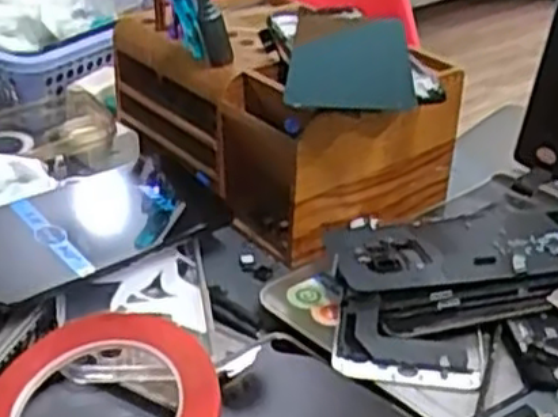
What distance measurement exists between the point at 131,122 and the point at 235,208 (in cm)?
13.2

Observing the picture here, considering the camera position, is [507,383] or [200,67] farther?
[200,67]

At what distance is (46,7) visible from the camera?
2.218 ft

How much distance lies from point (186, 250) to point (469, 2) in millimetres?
2403

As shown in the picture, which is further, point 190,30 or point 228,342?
point 190,30

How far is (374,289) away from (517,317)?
0.250 feet

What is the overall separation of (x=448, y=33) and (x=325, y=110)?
2.19m

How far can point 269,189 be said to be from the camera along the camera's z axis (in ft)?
1.82

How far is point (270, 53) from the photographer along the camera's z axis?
0.56m

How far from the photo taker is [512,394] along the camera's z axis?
419 millimetres

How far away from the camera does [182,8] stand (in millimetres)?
542

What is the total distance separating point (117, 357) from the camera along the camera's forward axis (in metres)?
0.44

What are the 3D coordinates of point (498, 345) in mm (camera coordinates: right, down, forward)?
(111, 69, 446)

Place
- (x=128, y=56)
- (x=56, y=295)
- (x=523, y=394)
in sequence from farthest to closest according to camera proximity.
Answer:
1. (x=128, y=56)
2. (x=56, y=295)
3. (x=523, y=394)

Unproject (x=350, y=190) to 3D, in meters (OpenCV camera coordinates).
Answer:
(0.044, -0.011, 0.541)

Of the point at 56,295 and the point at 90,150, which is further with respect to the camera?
the point at 90,150

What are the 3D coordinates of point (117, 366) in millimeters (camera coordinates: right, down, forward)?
(-81, 79, 444)

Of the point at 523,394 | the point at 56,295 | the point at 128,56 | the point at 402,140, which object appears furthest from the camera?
the point at 128,56

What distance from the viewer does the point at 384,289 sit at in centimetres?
45.1

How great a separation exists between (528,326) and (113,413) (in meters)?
0.21

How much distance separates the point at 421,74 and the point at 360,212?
0.10m

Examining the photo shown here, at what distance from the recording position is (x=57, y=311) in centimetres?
46.5

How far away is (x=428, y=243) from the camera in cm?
49.1
